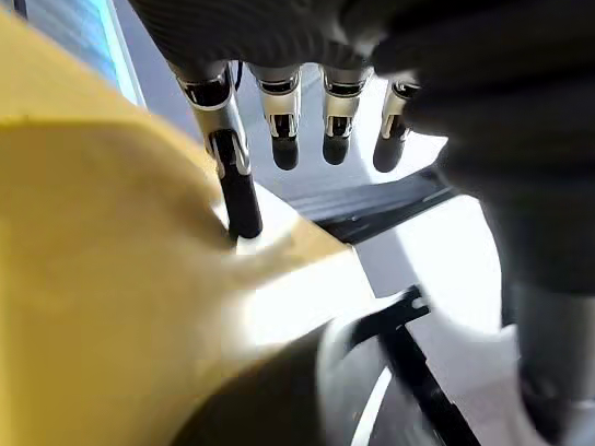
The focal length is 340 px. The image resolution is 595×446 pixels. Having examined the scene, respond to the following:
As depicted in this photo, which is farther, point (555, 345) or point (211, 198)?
point (211, 198)

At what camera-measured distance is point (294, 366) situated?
0.362 ft

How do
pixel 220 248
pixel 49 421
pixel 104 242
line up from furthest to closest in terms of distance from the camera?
pixel 220 248 → pixel 104 242 → pixel 49 421

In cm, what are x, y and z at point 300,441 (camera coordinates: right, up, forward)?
(0.1, -5.8, 8.6)

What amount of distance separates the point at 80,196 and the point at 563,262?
0.126 metres

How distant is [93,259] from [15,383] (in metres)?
0.037

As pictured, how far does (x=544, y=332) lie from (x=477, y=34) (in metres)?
0.083

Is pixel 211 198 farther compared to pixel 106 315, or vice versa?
pixel 211 198

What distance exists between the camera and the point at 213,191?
0.165 meters

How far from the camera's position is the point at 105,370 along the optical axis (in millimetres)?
85

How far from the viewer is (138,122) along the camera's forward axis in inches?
5.64

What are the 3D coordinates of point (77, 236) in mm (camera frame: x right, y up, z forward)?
(-62, -4, 97)

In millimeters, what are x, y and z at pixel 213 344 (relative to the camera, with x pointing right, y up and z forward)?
(-29, -43, 116)

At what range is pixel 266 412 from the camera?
94 millimetres

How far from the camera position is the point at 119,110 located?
13.7 centimetres

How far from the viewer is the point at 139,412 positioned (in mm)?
86

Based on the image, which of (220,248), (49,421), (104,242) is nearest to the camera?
(49,421)

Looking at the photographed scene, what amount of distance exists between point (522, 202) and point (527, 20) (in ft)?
0.087

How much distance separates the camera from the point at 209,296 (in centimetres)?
12.6

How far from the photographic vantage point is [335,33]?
0.065m

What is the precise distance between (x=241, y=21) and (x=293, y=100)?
0.073 meters

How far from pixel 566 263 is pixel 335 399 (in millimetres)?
73

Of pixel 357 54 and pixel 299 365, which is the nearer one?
pixel 357 54
